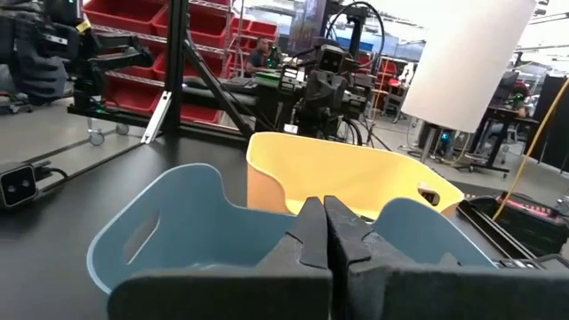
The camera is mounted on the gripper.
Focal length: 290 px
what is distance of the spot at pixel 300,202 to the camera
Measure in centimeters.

51.8 centimeters

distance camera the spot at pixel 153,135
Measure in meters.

0.688 meters

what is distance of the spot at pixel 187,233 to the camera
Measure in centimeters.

31.8 centimeters

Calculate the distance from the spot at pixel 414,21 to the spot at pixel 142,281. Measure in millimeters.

5359 millimeters

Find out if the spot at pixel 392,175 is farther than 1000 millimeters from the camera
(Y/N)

N

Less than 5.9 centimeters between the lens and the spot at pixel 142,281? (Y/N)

Y

